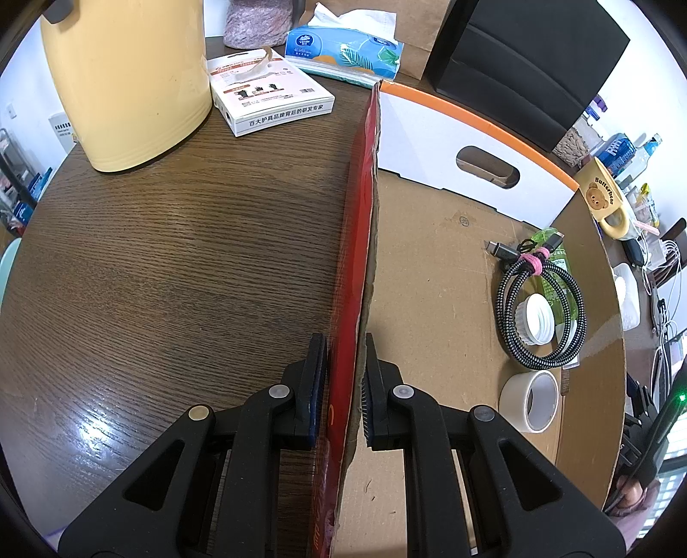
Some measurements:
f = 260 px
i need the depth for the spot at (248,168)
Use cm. 17.9 centimetres
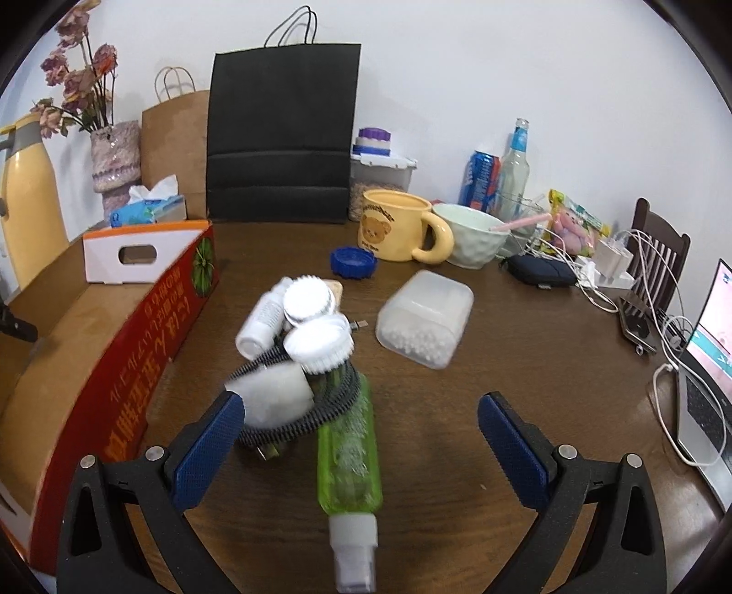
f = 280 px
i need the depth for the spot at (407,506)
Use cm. 12.9 centimetres
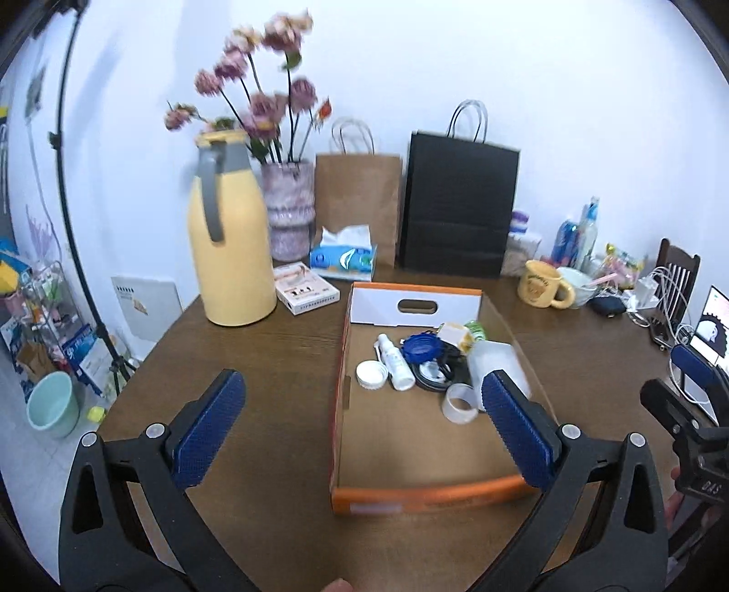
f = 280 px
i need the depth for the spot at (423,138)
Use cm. 52.4 centimetres
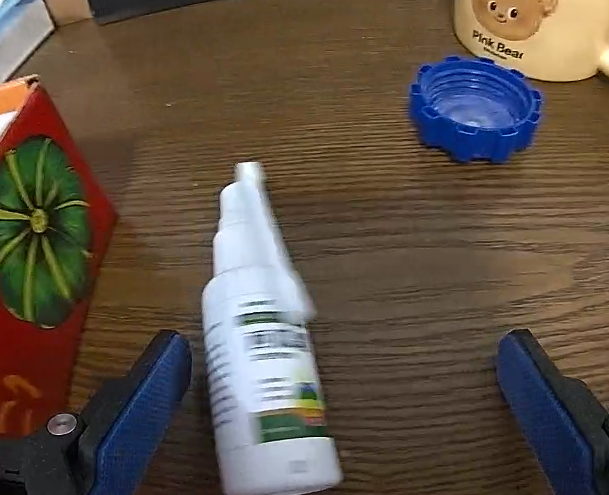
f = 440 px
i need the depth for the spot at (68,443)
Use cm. 6.8 centimetres
